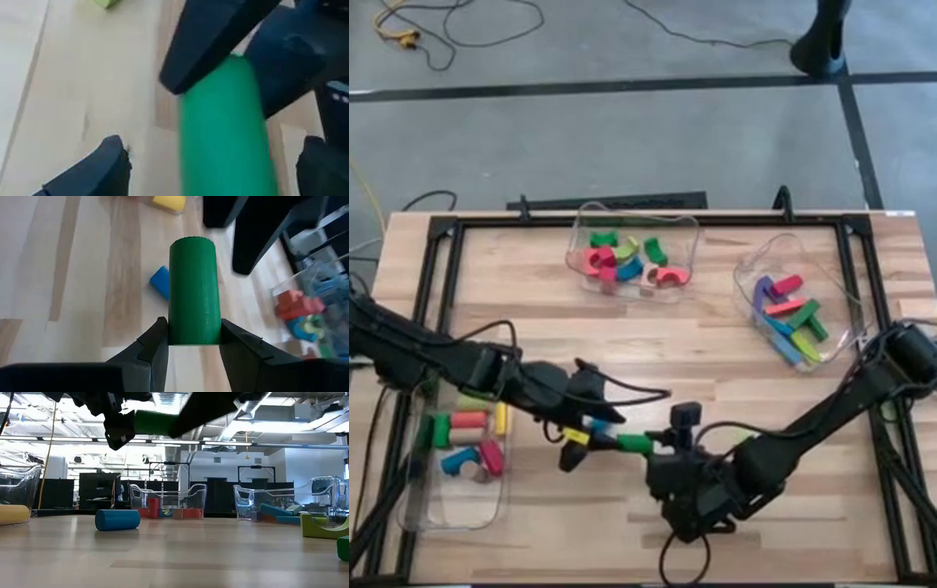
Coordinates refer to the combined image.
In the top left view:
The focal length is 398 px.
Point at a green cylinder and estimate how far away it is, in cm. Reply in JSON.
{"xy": [229, 159], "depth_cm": 11.8}
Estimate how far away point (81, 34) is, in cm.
31.1
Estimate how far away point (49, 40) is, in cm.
29.4
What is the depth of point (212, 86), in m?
0.138
